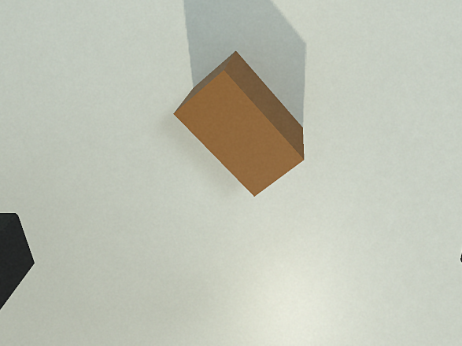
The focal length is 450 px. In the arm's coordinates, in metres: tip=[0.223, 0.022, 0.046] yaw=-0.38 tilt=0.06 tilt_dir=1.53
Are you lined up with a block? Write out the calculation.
Block: at (243, 124)
Going straight down, the gripper lands at: (265, 124)
Gap right in the picture ≈ -0.009 m
Gap up in the picture ≈ 0.000 m
Picture right, in the arm's axes = (cos(yaw), sin(yaw)) = (cos(-0.38), sin(-0.38)) = (0.929, -0.371)
Picture up, in the arm's axes = (-sin(yaw), cos(yaw)) = (0.371, 0.929)
Move = gap right · picture right + gap up · picture up = -0.009 · (0.929, -0.371) + 0.000 · (0.371, 0.929) = (-0.008, 0.003) m
Goal = tip + move = (0.223, 0.022) + (-0.008, 0.003) = (0.215, 0.025) m
Length of the move = √((-0.008)² + 0.003²) = 0.009 m
Lined up (within 0.02 m)? 0.009 < 0.02, so yes
